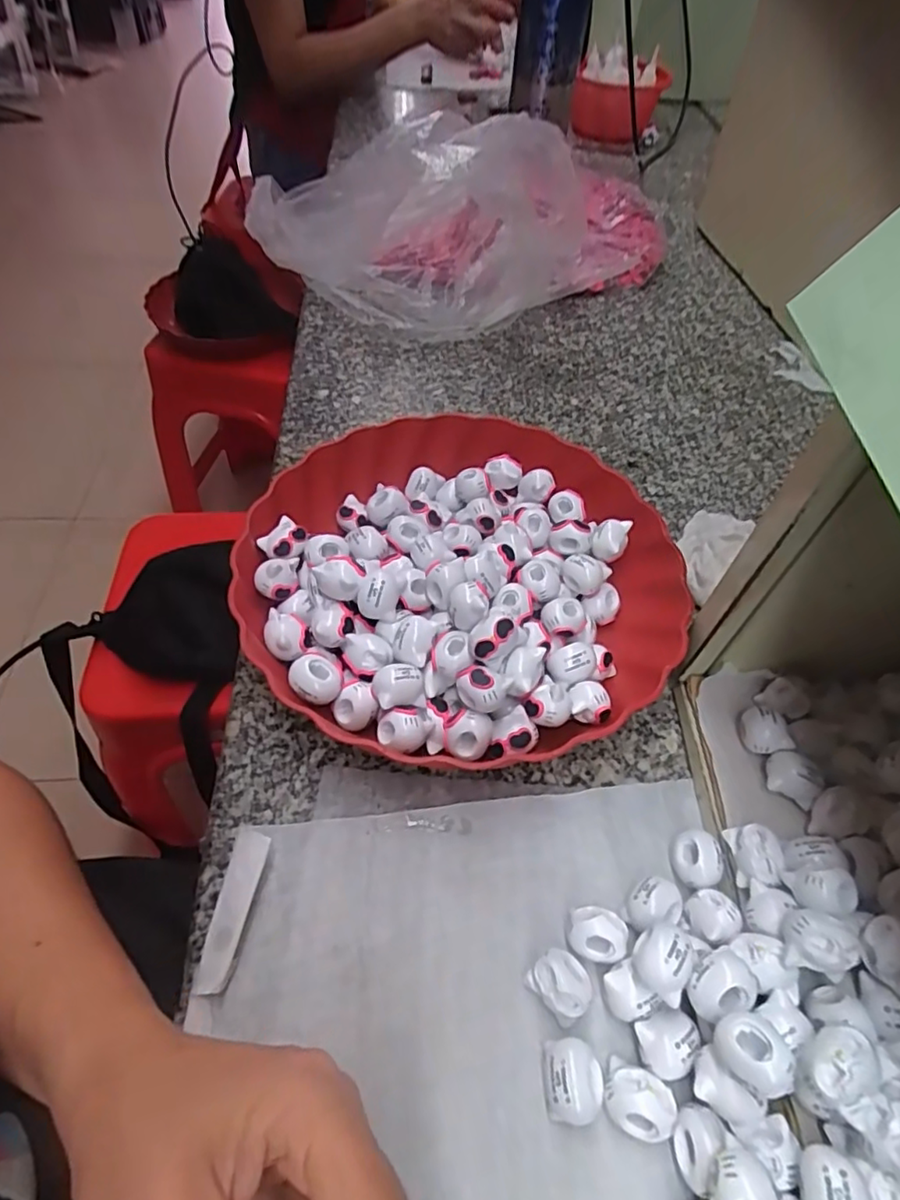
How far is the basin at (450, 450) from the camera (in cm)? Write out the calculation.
Endpoints: (229, 591), (690, 591)
Physical size ≈ 27.1 cm
Size in the image = 690 − 229 = 461 px
Focal length ≈ 610 px
Distance from the camera = focal length × physical size / size in the image = 610 × 27.1 / 461 = 35.9 cm
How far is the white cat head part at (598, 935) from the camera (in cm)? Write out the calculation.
Endpoints: (566, 935), (629, 935)
Physical size ≈ 2.7 cm
Size in the image = 629 − 566 = 63 px
Distance from the camera = focal length × physical size / size in the image = 610 × 2.7 / 63 = 26.1 cm
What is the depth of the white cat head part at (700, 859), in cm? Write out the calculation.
Endpoints: (697, 830), (697, 890)
Physical size ≈ 2.8 cm
Size in the image = 890 − 830 = 60 px
Distance from the camera = focal length × physical size / size in the image = 610 × 2.8 / 60 = 28.5 cm
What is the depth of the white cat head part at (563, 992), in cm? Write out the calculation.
Endpoints: (539, 957), (586, 1011)
Physical size ≈ 2.9 cm
Size in the image = √((586 − 539)² + (1011 − 957)²) = 72 px
Distance from the camera = focal length × physical size / size in the image = 610 × 2.9 / 72 = 24.6 cm
